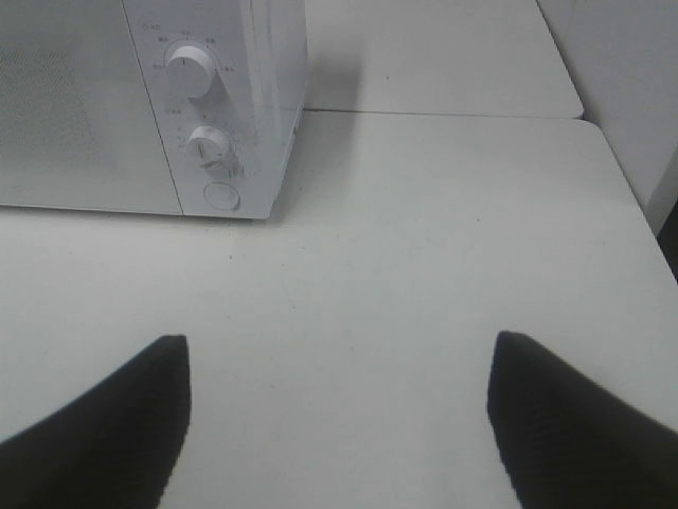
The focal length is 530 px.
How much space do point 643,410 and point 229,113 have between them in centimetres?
41.5

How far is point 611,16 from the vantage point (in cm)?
68.2

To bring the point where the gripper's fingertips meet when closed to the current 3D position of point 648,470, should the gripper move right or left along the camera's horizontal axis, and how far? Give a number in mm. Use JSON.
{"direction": "right", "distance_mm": 39}

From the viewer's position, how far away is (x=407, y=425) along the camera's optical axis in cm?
40.8

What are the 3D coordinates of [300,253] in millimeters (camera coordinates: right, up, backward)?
(-39, -20, -541)

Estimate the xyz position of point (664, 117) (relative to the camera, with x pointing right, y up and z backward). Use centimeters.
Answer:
(34.1, 12.2, -55.9)

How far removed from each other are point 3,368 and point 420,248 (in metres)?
0.390

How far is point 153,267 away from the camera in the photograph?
53.1 cm

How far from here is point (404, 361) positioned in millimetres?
449

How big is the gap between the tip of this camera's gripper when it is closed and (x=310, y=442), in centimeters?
30.7

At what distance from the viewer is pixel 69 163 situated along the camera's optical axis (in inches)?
20.68

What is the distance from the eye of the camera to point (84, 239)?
0.561m

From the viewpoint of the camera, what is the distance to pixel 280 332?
0.471 m

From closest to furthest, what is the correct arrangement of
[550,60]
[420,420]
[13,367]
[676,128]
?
[420,420] < [13,367] < [676,128] < [550,60]

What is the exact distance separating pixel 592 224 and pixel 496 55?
1.277 ft

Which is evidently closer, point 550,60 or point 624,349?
point 624,349

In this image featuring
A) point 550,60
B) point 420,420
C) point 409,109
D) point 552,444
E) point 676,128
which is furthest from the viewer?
point 550,60

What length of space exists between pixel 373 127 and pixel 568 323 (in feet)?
1.178

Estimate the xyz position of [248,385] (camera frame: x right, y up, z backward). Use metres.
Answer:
(-0.074, -0.124, -0.435)

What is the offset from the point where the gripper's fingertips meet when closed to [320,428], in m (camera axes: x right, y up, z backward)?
(-0.014, -0.118, -0.287)

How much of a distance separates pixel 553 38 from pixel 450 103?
0.907 ft

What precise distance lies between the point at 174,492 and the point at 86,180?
12.52 inches

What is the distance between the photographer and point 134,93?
1.520 ft

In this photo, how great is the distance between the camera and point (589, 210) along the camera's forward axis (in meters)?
0.584

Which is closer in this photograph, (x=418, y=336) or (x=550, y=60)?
(x=418, y=336)

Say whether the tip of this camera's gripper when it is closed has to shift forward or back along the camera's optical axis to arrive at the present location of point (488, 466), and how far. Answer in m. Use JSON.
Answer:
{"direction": "forward", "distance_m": 0.265}

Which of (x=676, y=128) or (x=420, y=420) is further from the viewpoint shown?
(x=676, y=128)
